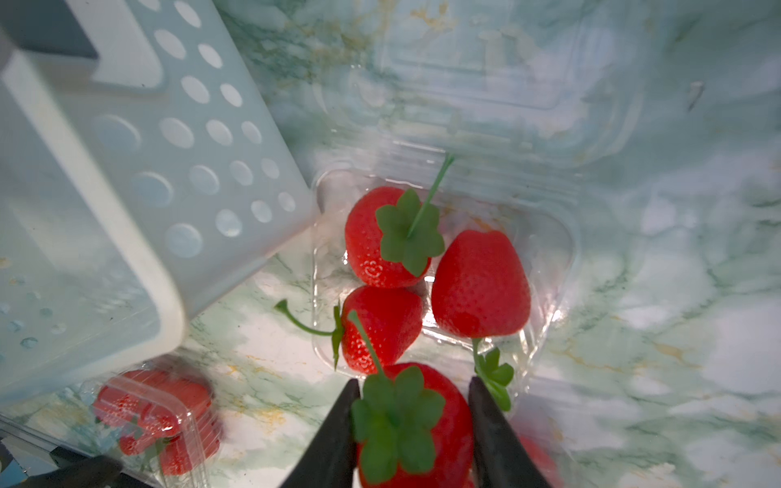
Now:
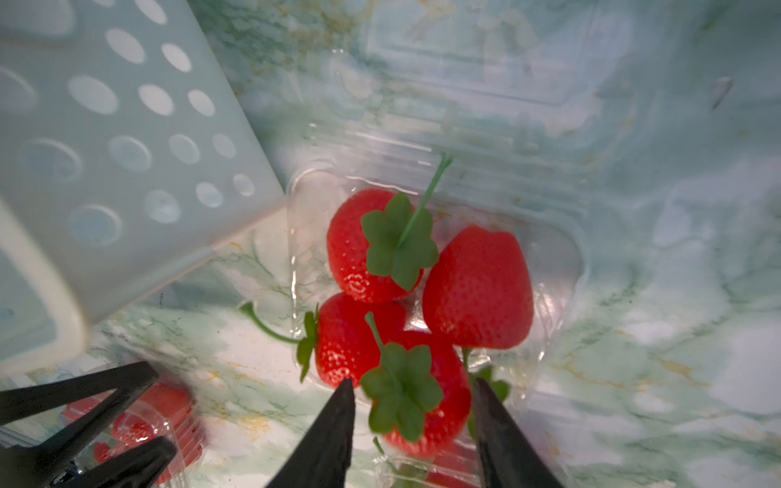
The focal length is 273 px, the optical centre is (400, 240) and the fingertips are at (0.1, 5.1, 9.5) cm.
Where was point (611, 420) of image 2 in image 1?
[610, 403]
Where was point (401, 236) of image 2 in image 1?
[411, 227]
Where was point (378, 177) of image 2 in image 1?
[392, 175]
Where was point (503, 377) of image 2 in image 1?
[507, 362]
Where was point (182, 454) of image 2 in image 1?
[202, 445]
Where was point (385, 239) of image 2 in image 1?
[396, 230]
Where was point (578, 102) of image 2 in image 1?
[567, 106]
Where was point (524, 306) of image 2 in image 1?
[522, 297]
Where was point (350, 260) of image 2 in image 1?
[365, 248]
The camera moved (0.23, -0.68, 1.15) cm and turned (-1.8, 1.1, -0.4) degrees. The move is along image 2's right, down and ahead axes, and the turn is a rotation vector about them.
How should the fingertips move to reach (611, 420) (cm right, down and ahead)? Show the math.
In image 1: (610, 403)
Lens distortion: small
Corrected for the turn = (610, 403) rotated by (1.8, -1.1, 0.4) degrees = (597, 391)
Parallax in y = 391 − 420 = -29 px
Pixels from centre = 391 − 240 = 151 px
Depth = (focal length × move down − pixels from centre × move ahead) / parallax = (273 × (-0.68) − 151 × 1.15) / (-29) = (-185.64 − 173.65) / (-29) = -359.29 / (-29) = 12.4 cm
Right of the camera ≈ 9.6 cm
Down from the camera ≈ 7.7 cm
Offset = (right, down, depth) − fingertips = (9.6, 7.7, 12.4) − (0.1, 5.1, 9.5) = (9.5, 2.6, 2.9) cm
If I closed now, would that point be between the fingertips? no
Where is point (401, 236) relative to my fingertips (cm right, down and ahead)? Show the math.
In image 1: (411, 227)
Lens distortion: small
Corrected for the turn = (411, 227) rotated by (1.8, -1.1, 0.4) degrees = (406, 218)
Parallax in y = 218 − 236 = -18 px
Pixels from centre = 218 − 240 = -22 px
Depth = (focal length × move down − pixels from centre × move ahead) / parallax = (273 × (-0.68) − (-22) × 1.15) / (-18) = (-185.64 − (-25.3)) / (-18) = -160.34 / (-18) = 8.9 cm
Right of the camera = (x − centre x) × depth / focal length = (401 − 400) × 8.9 / 273 = 0.0 cm
Down from the camera = (y − centre y) × depth / focal length = (236 − 240) × 8.9 / 273 = -0.1 cm
Offset = (right, down, depth) − fingertips = (0.0, -0.1, 8.9) − (0.1, 5.1, 9.5) = (-0.1, -5.2, -0.6) cm
If I closed now, would that point be between the fingertips? no
